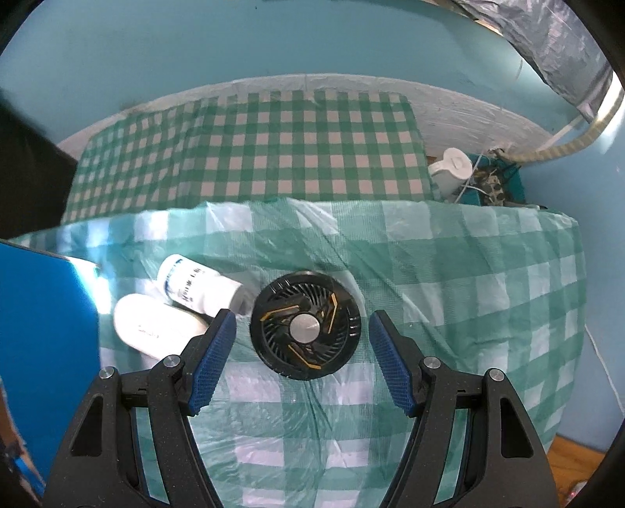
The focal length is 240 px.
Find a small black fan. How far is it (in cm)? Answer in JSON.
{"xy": [304, 327], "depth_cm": 11.5}
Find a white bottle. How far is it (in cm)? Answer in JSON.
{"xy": [190, 283], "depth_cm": 12.3}
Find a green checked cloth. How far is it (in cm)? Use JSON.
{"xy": [487, 288], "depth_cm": 13.9}
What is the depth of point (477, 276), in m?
0.142
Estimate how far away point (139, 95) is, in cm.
50.1
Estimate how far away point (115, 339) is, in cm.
14.2
